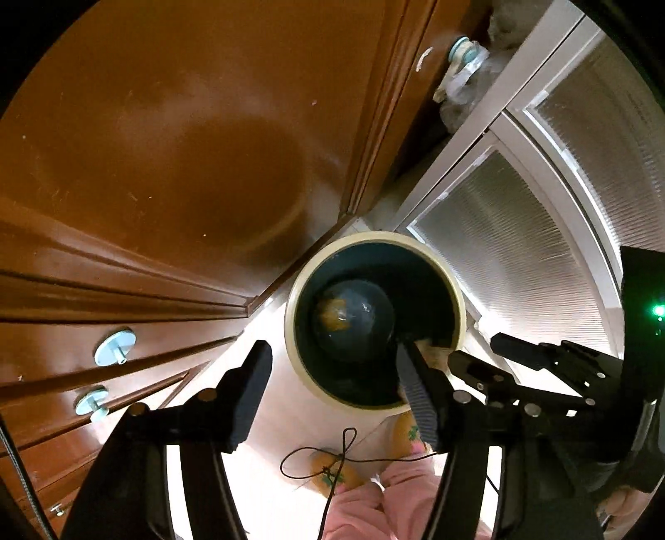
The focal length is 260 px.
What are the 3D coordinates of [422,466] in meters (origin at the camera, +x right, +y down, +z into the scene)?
(0.183, 0.373, 0.397)

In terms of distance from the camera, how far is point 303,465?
480 mm

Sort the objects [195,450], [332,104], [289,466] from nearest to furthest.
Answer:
[195,450] → [332,104] → [289,466]

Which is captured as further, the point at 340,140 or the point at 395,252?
the point at 395,252

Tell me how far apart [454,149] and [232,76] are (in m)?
0.238

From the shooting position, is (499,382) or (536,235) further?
(536,235)

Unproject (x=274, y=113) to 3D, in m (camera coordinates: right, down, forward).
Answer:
(-0.029, -0.084, 0.106)

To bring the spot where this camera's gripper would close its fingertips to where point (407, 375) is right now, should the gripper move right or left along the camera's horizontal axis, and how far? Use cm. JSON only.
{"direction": "right", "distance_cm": 3.3}

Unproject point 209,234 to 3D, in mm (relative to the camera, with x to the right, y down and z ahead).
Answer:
(-83, -32, 159)

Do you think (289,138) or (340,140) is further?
(340,140)

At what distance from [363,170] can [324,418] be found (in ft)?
1.586

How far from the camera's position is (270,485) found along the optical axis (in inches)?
18.37

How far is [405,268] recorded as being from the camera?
371 millimetres

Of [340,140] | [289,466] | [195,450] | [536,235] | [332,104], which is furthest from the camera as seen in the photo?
[289,466]

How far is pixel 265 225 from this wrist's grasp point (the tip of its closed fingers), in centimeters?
13.7

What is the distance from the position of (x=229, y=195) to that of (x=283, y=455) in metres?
0.564

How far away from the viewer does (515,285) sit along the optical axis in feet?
1.002

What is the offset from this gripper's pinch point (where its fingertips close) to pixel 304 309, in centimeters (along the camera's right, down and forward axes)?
(-4.0, 0.6, 24.8)

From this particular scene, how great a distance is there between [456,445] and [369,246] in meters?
0.316

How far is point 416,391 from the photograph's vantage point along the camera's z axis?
0.292 ft

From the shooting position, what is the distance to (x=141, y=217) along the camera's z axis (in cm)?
9.2

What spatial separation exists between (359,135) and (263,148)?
0.106 metres

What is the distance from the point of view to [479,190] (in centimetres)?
24.6

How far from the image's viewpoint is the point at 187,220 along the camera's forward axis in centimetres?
12.6

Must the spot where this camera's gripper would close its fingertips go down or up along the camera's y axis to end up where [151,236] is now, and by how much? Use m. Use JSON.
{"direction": "up", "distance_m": 0.058}

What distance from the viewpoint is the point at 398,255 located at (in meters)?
0.356

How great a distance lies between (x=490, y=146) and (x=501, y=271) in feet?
0.655
